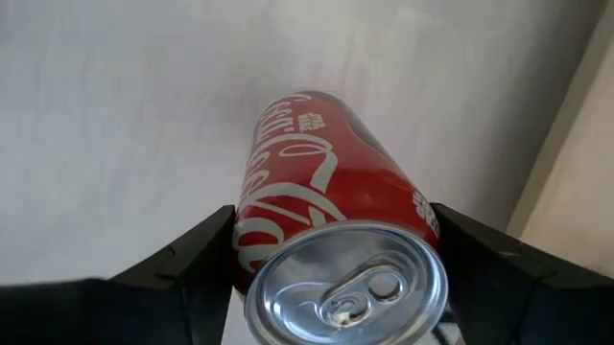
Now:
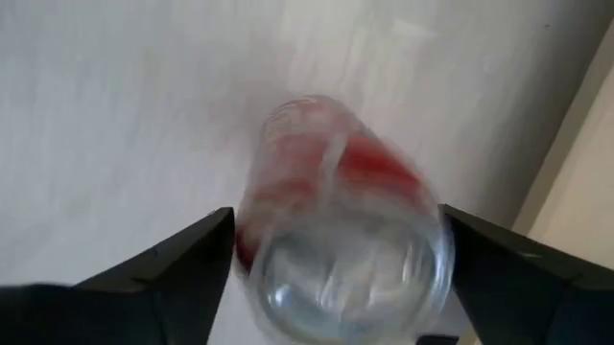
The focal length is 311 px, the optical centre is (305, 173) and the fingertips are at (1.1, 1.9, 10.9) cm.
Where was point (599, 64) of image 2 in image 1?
[600, 38]
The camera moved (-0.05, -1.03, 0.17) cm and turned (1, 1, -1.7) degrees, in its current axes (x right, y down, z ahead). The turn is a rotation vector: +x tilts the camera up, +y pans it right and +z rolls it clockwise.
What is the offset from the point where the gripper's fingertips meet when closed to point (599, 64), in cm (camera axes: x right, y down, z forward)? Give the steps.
Match in image 1: (600, 38)
Lens distortion: small
With the camera's turn undone = (600, 38) rotated by (-1, -1, 1.7) degrees = (592, 55)
Parallax in y = 55 - 64 = -9 px, too small to triangulate
Estimated depth ≈ 16.9 cm
Right of the camera ≈ 16.2 cm
Down from the camera ≈ -6.0 cm
Offset = (right, down, depth) - fingertips = (16.2, -6.0, 16.9) - (1.1, 1.9, 10.9) = (15.1, -7.9, 6.0) cm
Between the fingers? no
